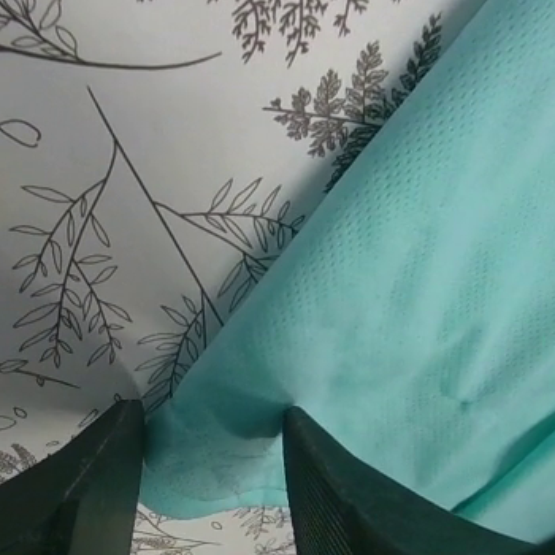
- the teal fabric at pixel 498,311 lateral side: right
- depth of the teal fabric at pixel 498,311 (inches): 6.1
